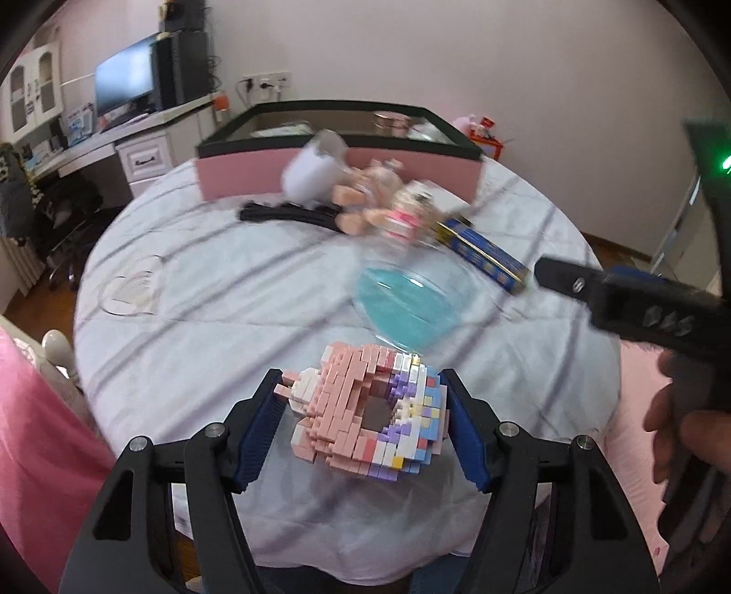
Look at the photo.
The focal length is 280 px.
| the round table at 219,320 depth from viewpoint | 15 centimetres |
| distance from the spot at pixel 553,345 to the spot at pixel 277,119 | 47 centimetres |
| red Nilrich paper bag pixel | can't see any red Nilrich paper bag |
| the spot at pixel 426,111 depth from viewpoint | 37 centimetres |
